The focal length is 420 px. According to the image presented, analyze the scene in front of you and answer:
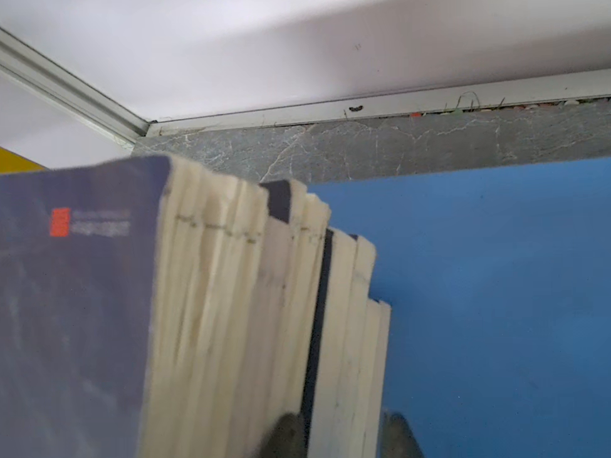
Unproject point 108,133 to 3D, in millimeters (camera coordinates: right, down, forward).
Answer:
(-267, -125, 594)

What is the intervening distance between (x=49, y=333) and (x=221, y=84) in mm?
399

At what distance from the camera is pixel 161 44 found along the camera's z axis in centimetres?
41.5

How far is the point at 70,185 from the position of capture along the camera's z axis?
0.295ft

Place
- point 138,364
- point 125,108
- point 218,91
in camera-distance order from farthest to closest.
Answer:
point 125,108
point 218,91
point 138,364

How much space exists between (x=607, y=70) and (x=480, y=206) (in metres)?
0.225

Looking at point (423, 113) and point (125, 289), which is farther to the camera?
point (423, 113)

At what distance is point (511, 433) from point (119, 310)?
0.099 meters

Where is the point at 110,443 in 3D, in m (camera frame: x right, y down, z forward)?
(-0.030, 0.031, 0.071)

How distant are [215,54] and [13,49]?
26.4 centimetres

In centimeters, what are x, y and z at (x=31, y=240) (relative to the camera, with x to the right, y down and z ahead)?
(-5.9, 0.2, 9.8)

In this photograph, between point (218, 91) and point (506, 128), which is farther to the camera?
point (218, 91)

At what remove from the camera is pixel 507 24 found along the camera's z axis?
27.3 centimetres

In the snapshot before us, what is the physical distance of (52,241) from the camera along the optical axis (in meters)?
0.092

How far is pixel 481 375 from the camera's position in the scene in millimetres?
118

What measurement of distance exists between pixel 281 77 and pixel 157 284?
0.367 meters

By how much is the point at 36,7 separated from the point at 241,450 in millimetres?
486

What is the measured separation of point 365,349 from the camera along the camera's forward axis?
0.403ft

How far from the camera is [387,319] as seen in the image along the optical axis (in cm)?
13.7

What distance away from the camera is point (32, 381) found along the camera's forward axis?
0.092m

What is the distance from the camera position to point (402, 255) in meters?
0.144

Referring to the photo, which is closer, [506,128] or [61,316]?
[61,316]

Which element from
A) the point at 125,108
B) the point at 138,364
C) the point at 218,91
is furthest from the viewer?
the point at 125,108
